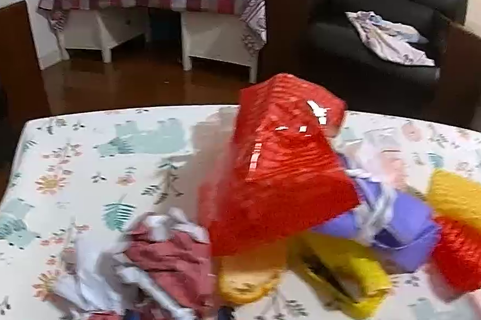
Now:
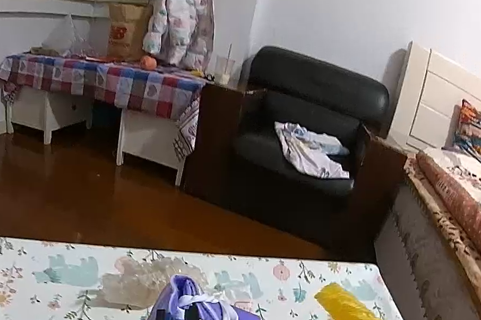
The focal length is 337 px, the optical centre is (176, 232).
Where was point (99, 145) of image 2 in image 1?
[162, 55]
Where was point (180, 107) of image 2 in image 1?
[243, 1]
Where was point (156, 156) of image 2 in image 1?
[225, 55]
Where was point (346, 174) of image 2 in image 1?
[431, 62]
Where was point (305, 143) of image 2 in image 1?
[383, 30]
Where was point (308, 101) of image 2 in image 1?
out of view
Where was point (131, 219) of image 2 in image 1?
hidden
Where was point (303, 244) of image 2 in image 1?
hidden
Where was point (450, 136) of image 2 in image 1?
out of view
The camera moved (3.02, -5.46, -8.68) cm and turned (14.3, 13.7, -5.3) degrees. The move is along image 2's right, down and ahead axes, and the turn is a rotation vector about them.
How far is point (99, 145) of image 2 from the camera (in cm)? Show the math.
In image 1: (162, 55)
Lens distortion: too large to triangulate
Depth by eye ≈ 197.0 cm
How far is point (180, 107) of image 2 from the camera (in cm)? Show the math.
In image 1: (243, 1)
Lens distortion: too large to triangulate
Depth by eye ≈ 144.1 cm
